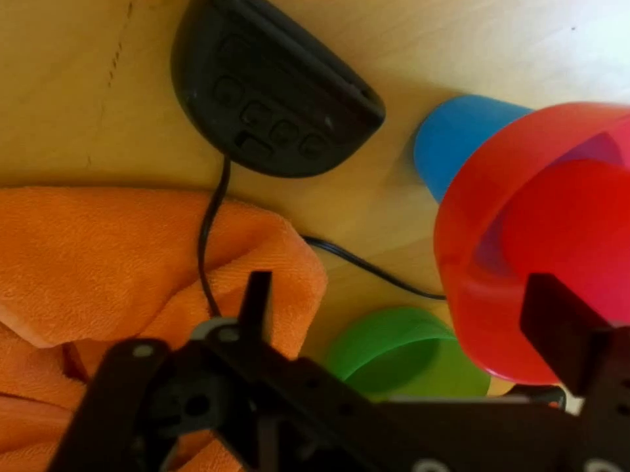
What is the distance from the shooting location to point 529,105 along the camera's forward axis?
0.932ft

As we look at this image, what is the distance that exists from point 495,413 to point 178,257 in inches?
7.67

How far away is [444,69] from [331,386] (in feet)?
0.711

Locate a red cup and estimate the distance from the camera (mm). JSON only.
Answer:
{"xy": [612, 242], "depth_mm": 157}

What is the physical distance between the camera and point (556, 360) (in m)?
0.142

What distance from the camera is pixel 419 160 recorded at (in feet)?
0.887

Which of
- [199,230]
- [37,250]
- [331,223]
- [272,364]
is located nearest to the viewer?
[272,364]

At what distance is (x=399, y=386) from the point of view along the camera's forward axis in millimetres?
388

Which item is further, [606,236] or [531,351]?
[531,351]

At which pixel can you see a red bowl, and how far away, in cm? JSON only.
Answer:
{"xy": [493, 328], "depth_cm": 20.3}

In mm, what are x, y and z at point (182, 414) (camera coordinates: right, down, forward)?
(-31, 42, 112)

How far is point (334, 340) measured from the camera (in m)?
0.347

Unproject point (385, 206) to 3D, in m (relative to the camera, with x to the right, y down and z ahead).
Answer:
(0.043, -0.018, 0.298)

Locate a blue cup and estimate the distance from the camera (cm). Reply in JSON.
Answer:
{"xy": [464, 134], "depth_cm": 23.1}

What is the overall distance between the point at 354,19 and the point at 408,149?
0.080 meters

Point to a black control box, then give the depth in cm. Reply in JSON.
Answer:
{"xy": [276, 98], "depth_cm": 20.8}

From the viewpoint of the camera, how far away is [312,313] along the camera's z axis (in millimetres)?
270

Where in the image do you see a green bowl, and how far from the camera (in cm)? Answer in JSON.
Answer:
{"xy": [434, 367], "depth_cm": 38.3}

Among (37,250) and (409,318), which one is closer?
(37,250)

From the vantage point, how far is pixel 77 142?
23.4 centimetres

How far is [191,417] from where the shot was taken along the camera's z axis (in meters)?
0.113

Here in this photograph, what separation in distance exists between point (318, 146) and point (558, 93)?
159mm
